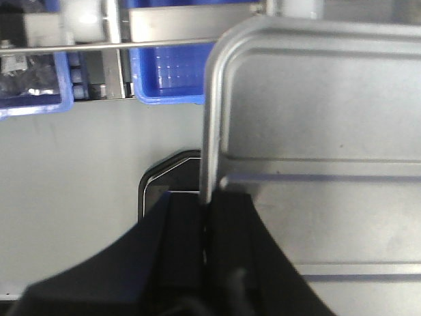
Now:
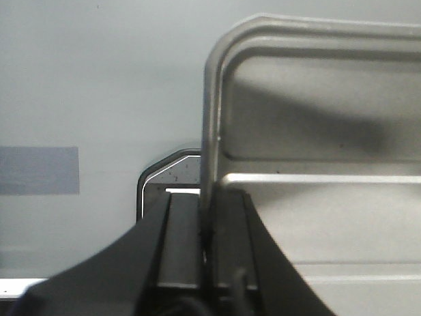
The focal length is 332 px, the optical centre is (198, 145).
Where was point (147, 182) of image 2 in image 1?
[148, 184]
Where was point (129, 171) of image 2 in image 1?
[129, 174]
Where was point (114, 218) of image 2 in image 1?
[115, 221]
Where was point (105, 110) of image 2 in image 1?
[106, 115]
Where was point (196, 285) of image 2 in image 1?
moved
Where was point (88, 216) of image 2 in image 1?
[89, 219]
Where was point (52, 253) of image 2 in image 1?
[53, 255]
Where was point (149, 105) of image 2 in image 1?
[149, 109]
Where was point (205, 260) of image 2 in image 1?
on the gripper
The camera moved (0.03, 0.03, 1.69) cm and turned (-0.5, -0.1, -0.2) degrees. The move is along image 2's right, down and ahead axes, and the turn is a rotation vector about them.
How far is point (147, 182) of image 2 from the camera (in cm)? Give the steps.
Same point in image 1: (148, 184)
Lens distortion: small
With the camera's turn undone = (148, 184) rotated by (0.5, 0.1, 0.2) degrees = (149, 181)
Parallax in x = 149 - 147 = 2 px, too small to triangulate
Estimated depth: about 94.0 cm
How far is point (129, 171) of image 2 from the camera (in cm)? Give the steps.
Same point in image 1: (129, 174)
Lens distortion: small
With the camera's turn undone = (129, 174) rotated by (0.5, 0.1, 0.2) degrees = (130, 171)
Parallax in x = 130 - 129 = 1 px, too small to triangulate
Estimated depth: about 99.0 cm
